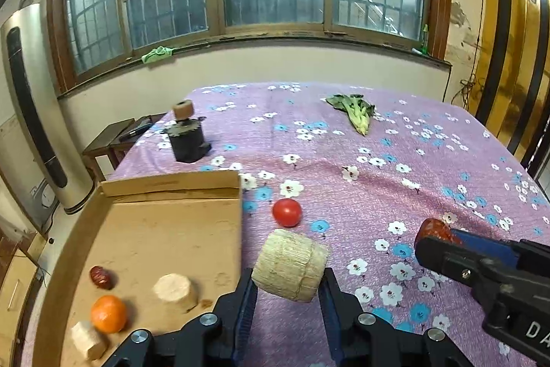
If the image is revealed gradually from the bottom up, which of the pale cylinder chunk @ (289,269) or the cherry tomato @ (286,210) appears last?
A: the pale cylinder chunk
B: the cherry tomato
B
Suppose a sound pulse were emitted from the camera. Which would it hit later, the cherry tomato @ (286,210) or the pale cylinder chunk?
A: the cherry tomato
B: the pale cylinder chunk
A
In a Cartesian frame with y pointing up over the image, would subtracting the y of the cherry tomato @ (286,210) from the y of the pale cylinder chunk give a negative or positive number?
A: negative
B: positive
A
